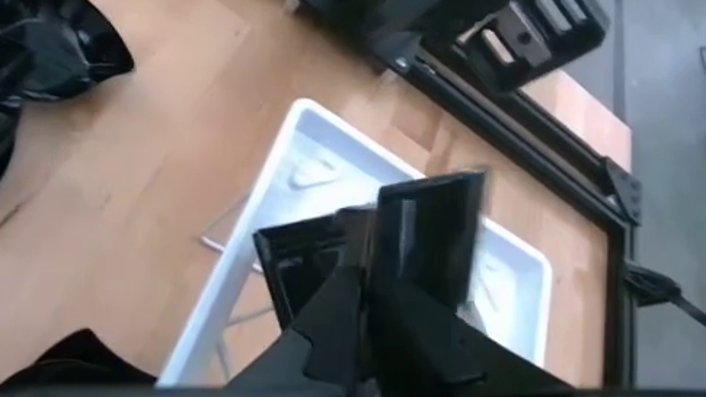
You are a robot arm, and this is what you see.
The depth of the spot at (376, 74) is 432 mm.
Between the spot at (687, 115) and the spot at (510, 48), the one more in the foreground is the spot at (510, 48).
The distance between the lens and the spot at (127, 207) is 277 mm.
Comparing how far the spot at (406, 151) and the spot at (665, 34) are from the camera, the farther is the spot at (665, 34).
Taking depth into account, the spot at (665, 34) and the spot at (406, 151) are 3416 mm apart.
